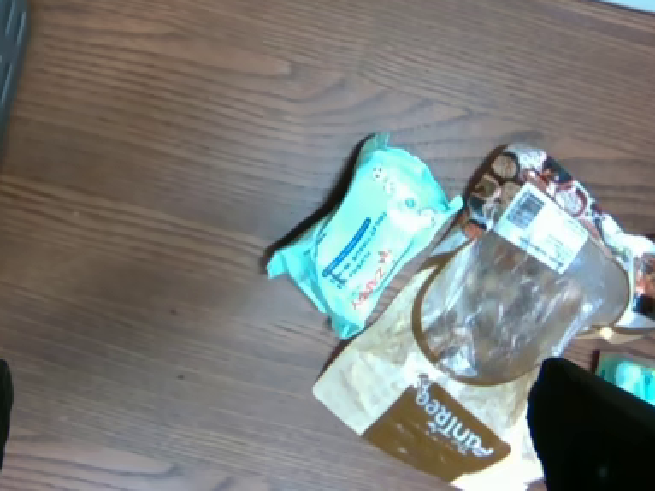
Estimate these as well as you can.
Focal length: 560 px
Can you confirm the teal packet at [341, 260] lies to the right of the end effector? Yes
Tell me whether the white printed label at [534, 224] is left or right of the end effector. Confirmed: right.
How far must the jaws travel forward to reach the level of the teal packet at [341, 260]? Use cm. Looks like 22.5cm.
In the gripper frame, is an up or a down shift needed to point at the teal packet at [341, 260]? Shift down.
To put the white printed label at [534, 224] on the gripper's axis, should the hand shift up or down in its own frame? It's down.
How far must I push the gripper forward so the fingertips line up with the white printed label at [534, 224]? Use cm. Roughly 23.6cm.
